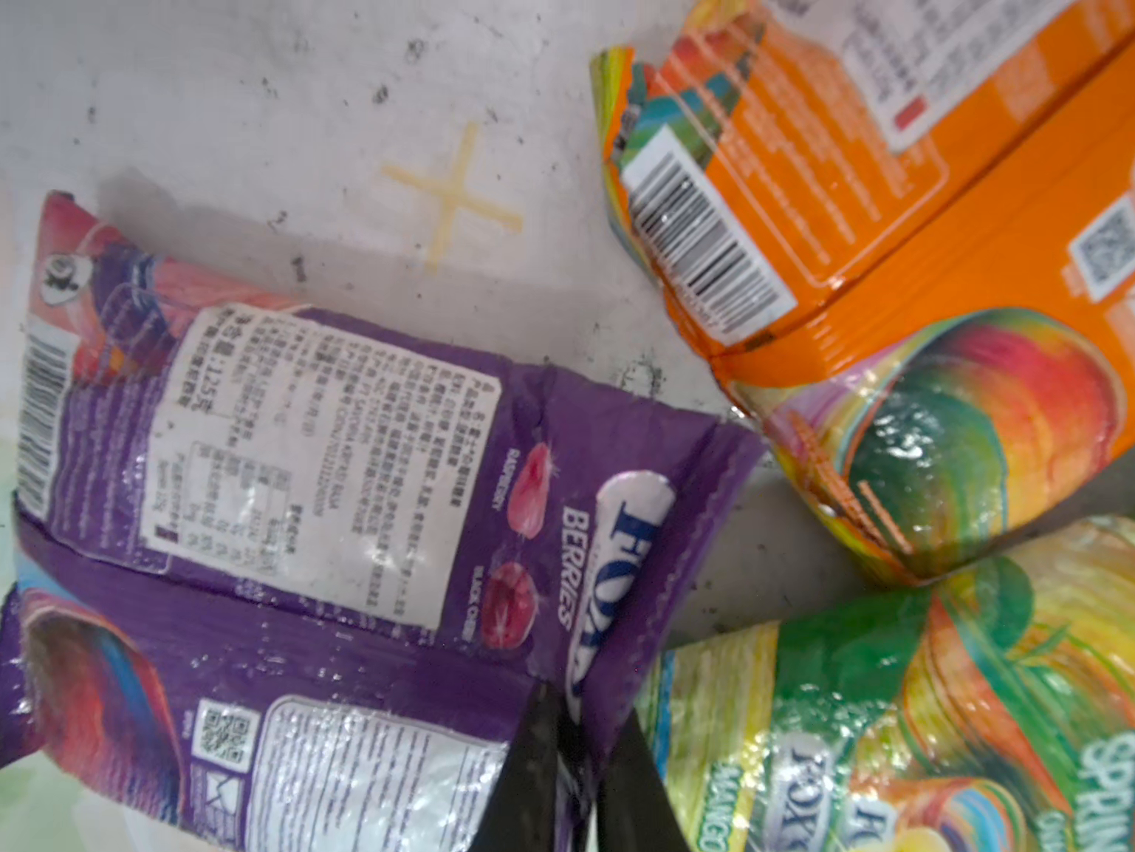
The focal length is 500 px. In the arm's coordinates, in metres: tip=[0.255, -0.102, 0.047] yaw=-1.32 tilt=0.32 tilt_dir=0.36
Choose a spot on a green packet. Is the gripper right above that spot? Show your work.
Green packet: at (1032, 722)
Going straight down, the gripper lands at: (574, 714)
Offset right in the image ≈ 0.084 m
Offset up in the image ≈ 0.001 m
Image right, in the arm's axes = (cos(yaw), sin(yaw)) = (cos(-1.32), sin(-1.32)) = (0.248, -0.969)
Image up, in the arm's axes = (-sin(yaw), cos(yaw)) = (0.969, 0.248)
Move = offset right * image right + offset up * image up = 0.084 * (0.248, -0.969) + 0.001 * (0.969, 0.248) = (0.022, -0.081) m
Goal = tip + move = (0.255, -0.102) + (0.022, -0.081) = (0.277, -0.183) m
Distance to move = sqrt(0.022^2 + (-0.081)^2) = 0.084 m
Lined up (within 0.02 m)? 0.084 >= 0.02, so no
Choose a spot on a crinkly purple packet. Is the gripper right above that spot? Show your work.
Crinkly purple packet: at (348, 530)
Going straight down, the gripper lands at: (574, 714)
Offset right in the image ≈ -0.042 m
Offset up in the image ≈ 0.033 m
Image right, in the arm's axes = (cos(yaw), sin(yaw)) = (cos(-1.32), sin(-1.32)) = (0.248, -0.969)
Image up, in the arm's axes = (-sin(yaw), cos(yaw)) = (0.969, 0.248)
Move = offset right * image right + offset up * image up = -0.042 * (0.248, -0.969) + 0.033 * (0.969, 0.248) = (0.022, 0.049) m
Goal = tip + move = (0.255, -0.102) + (0.022, 0.049) = (0.277, -0.053) m
Distance to move = sqrt(0.022^2 + 0.049^2) = 0.054 m
Lined up (within 0.02 m)? 0.054 >= 0.02, so no
